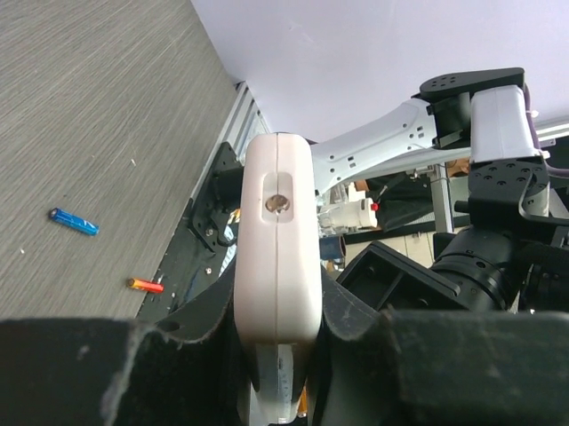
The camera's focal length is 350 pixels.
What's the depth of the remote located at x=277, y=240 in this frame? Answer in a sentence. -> The camera sees the remote located at x=277, y=240 at a depth of 71 mm.
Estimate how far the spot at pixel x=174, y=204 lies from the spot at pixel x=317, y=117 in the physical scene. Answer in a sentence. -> The estimated distance from the spot at pixel x=174, y=204 to the spot at pixel x=317, y=117 is 458 mm.
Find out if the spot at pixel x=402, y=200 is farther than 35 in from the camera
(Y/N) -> Y
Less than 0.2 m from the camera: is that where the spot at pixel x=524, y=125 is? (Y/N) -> N
